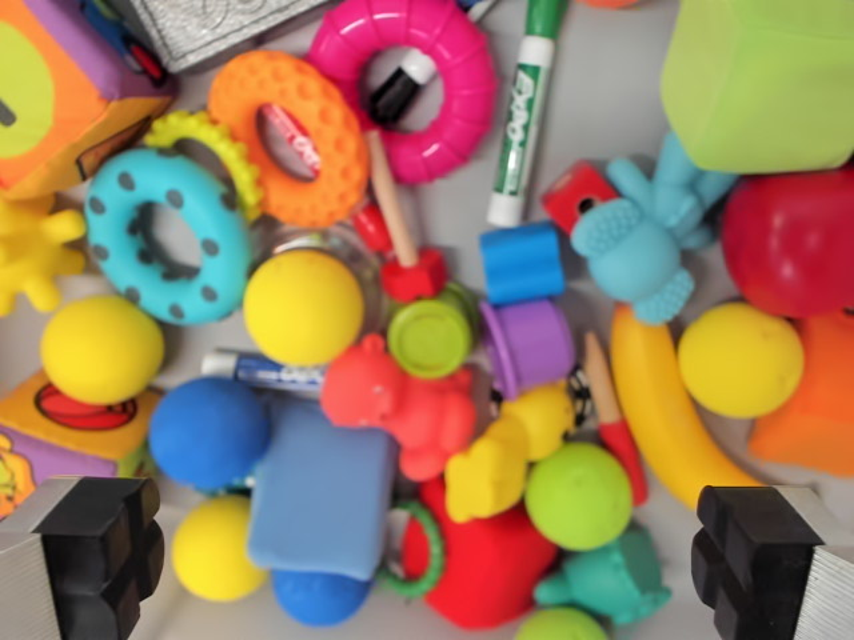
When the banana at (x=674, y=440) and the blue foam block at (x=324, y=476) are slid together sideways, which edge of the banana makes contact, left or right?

Left.

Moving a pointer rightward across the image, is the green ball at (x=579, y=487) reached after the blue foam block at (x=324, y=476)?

Yes.

